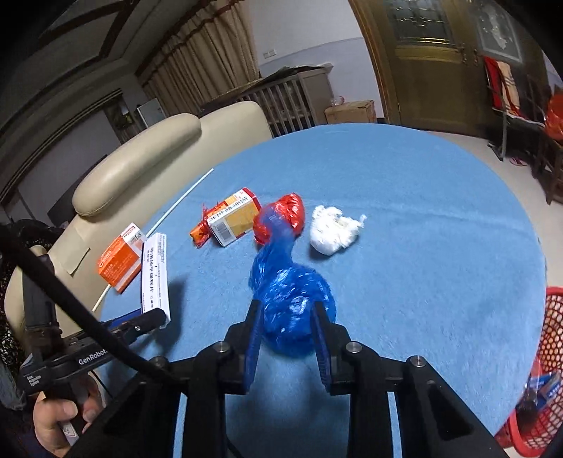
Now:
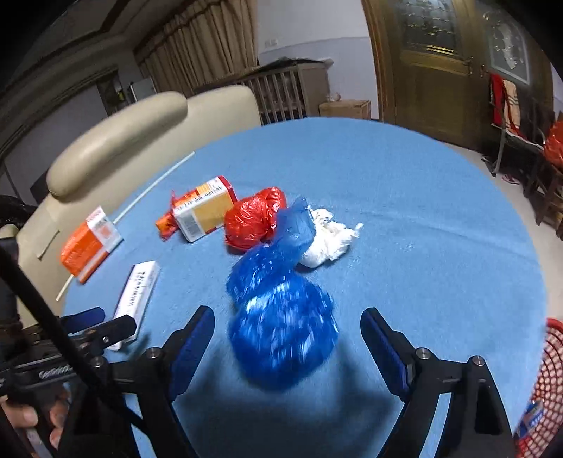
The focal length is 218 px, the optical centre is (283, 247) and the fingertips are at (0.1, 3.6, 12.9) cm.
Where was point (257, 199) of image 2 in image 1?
[279, 204]
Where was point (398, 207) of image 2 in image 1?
[402, 200]
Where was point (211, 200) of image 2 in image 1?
[239, 209]
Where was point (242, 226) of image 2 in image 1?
[268, 228]
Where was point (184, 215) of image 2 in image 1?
[216, 223]
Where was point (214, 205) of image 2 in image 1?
[242, 213]
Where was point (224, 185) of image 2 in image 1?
[249, 195]
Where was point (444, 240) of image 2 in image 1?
[445, 224]
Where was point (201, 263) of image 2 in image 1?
[234, 263]
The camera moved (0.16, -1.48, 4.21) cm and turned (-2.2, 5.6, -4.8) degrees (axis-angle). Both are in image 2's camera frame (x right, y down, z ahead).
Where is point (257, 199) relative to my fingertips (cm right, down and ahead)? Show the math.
In image 1: (279, 204)
Lens distortion: small
Corrected for the turn = (279, 204) rotated by (2.2, -5.6, 4.8) degrees = (262, 194)
Disparity in x = 262 - 257 = 5 px, too small to triangulate
Estimated depth ≈ 23.3 cm
Right of the camera ≈ -2.9 cm
Down from the camera ≈ -5.3 cm
Offset = (right, down, depth) - fingertips = (-2.9, -5.3, 23.3) - (0.1, 3.6, 12.9) = (-3.0, -8.9, 10.4) cm
Between the fingers? no
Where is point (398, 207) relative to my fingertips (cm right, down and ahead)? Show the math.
In image 1: (402, 200)
Lens distortion: too large to triangulate
Estimated depth ≈ 24.6 cm
Right of the camera ≈ 14.5 cm
Down from the camera ≈ -5.0 cm
Offset = (right, down, depth) - fingertips = (14.5, -5.0, 24.6) - (0.1, 3.6, 12.9) = (14.4, -8.6, 11.7) cm
Between the fingers? no
